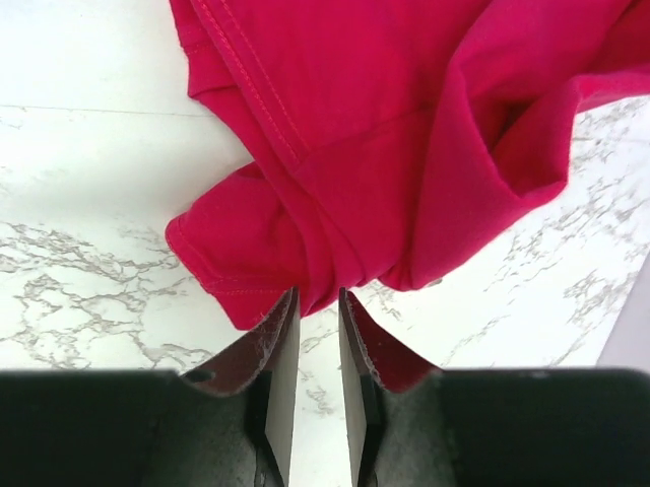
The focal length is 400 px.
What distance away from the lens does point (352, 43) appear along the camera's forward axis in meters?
0.161

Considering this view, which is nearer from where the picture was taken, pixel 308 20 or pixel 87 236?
pixel 308 20

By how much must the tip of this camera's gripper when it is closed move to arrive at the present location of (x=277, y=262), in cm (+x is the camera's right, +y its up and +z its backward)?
(-1.9, 1.2, -3.5)

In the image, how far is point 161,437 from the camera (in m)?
0.040

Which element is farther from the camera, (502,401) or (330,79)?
(330,79)

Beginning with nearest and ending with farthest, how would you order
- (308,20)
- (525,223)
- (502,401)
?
(502,401) < (308,20) < (525,223)

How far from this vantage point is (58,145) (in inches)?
6.42

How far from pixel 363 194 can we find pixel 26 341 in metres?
0.174

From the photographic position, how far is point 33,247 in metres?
0.174

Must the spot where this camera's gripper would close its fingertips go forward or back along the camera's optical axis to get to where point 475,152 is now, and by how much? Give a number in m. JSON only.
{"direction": "back", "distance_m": 0.022}

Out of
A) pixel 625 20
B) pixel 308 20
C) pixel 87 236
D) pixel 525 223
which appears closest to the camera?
pixel 308 20

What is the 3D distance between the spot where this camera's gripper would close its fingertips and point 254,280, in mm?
48

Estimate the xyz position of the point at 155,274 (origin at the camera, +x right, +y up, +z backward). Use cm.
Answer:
(-8.6, -1.5, -20.3)

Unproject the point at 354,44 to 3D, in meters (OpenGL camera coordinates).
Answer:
(0.013, 0.082, -0.161)

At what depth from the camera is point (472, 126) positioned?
128 mm

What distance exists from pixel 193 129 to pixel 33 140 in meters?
0.063

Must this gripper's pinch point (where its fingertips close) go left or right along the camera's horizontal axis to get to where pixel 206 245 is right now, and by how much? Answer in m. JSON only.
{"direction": "left", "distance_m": 0.052}

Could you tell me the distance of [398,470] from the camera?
2.48 inches

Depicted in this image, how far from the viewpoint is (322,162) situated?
169mm

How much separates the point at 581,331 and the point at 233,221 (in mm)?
444

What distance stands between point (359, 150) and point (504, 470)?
5.86 inches

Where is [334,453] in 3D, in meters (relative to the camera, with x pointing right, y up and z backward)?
(0.010, -0.176, -0.332)

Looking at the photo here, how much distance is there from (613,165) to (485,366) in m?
0.216

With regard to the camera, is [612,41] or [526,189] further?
[612,41]

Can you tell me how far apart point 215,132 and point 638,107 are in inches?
13.74

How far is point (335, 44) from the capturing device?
16.0 cm

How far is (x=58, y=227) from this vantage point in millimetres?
175
